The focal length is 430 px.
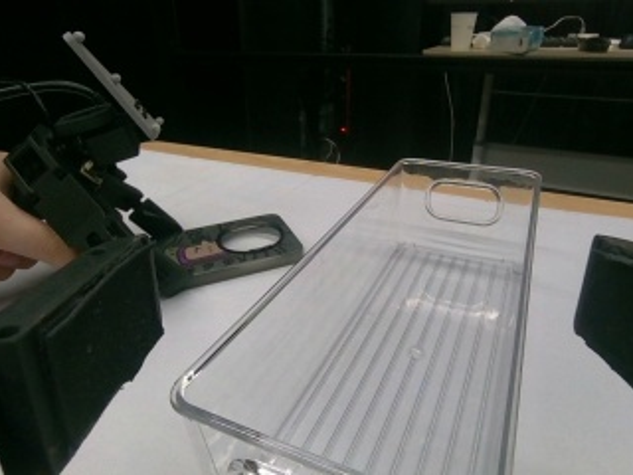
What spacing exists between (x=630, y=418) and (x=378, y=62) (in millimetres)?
1080

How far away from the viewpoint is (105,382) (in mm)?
74

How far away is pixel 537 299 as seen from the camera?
28.3 centimetres

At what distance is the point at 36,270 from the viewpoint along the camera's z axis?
0.35 metres

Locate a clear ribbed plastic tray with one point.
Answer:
[388,335]

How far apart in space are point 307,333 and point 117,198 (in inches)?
8.02

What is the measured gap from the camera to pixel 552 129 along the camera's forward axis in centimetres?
153.8

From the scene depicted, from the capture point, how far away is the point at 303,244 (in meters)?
0.37

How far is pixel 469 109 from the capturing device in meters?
1.67

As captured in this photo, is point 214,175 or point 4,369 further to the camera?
point 214,175

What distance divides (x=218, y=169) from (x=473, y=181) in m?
0.35

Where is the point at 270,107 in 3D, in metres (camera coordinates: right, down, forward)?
(-0.175, -0.493, 1.639)

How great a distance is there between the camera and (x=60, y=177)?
0.25m

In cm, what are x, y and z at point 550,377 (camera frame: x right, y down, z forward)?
(12.5, 7.5, 22.4)

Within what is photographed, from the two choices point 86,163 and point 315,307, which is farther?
point 86,163

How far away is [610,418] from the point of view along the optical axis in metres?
0.20

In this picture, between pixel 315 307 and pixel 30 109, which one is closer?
pixel 315 307

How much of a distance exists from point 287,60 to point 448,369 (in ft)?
3.93
